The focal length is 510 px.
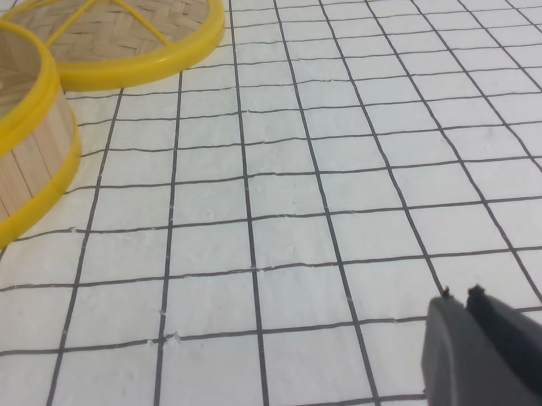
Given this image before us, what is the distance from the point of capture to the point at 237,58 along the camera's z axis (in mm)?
464

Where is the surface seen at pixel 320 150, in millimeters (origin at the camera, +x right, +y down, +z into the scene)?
(35, -37, 361)

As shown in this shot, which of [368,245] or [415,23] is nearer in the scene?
[368,245]

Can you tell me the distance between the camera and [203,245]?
11.58 inches

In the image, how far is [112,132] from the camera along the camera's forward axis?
1.255 ft

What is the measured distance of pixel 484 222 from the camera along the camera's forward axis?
30.3cm

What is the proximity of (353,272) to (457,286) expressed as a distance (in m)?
0.053

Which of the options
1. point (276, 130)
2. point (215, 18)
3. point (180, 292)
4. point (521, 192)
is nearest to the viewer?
point (180, 292)

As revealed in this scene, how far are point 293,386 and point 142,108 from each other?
10.34 inches

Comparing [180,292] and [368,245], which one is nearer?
[180,292]

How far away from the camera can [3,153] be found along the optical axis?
27.8cm

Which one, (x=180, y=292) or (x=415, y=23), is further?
(x=415, y=23)

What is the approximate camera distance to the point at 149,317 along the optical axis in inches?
10.16

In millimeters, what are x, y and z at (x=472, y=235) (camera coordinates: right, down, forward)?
(115, 19, 295)

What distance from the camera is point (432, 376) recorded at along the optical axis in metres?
0.097

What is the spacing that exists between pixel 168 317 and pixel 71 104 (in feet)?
0.767

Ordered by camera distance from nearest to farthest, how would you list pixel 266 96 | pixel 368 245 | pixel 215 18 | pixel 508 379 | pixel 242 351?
pixel 508 379 < pixel 242 351 < pixel 368 245 < pixel 266 96 < pixel 215 18

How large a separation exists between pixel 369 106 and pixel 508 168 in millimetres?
114

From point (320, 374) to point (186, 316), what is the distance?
7.3 cm

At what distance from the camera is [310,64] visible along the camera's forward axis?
1.488ft

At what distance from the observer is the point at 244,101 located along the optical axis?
0.411 metres

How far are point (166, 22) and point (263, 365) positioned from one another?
13.27 inches

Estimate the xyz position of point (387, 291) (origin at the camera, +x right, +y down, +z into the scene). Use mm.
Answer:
(61, 46, 267)
